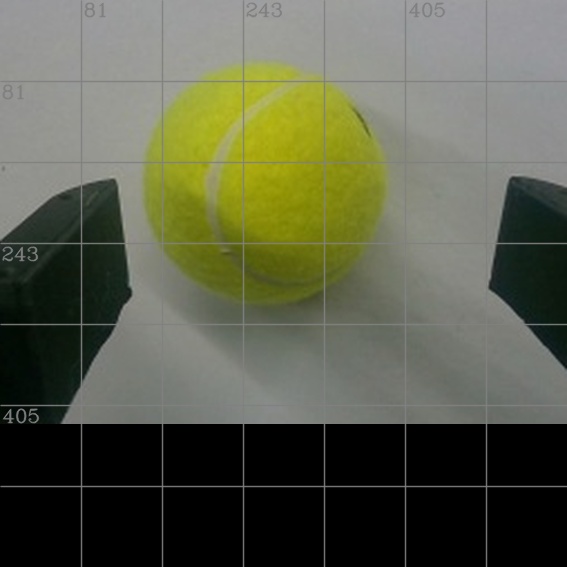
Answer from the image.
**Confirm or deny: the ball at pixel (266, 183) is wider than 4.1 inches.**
no

